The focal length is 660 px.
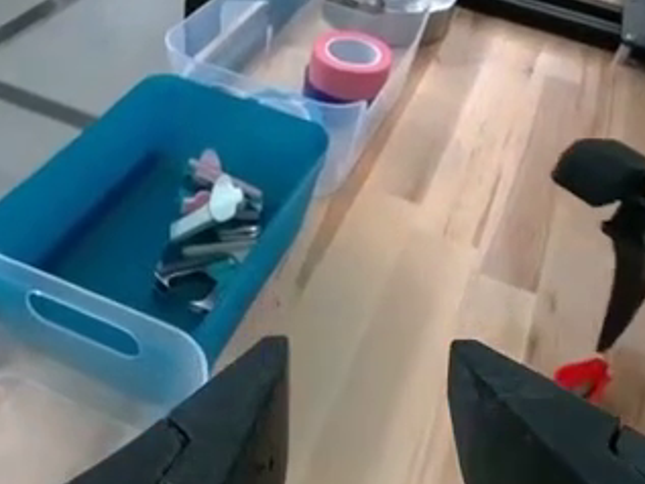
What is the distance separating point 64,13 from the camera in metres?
2.36

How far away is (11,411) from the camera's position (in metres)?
0.33

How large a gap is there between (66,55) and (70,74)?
0.378 feet

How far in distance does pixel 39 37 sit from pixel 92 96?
16.01 inches

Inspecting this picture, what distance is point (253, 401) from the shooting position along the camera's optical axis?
0.262ft

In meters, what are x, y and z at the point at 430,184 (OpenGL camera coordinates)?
(0.082, 0.044, -0.505)

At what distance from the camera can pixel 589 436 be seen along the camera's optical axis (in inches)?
2.79

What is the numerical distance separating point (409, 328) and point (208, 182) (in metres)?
0.16

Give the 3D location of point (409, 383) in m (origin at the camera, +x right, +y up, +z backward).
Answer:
(0.050, -0.080, -0.373)

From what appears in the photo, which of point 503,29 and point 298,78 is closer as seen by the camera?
point 298,78

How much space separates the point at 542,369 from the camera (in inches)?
15.39

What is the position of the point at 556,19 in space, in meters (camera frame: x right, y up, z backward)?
(0.251, 0.239, -0.717)

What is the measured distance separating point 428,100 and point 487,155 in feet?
0.27

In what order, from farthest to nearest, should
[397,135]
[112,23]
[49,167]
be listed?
[112,23] → [397,135] → [49,167]

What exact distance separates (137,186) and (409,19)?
32.0 centimetres

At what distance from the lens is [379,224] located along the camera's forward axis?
46.4 cm

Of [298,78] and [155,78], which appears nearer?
[155,78]

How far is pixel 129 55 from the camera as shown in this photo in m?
2.20

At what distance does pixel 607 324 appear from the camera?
378mm

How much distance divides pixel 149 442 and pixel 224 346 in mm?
310

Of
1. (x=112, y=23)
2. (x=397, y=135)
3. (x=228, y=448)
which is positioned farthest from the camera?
(x=112, y=23)

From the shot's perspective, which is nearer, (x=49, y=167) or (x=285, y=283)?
(x=49, y=167)

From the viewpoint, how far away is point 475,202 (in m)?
0.49
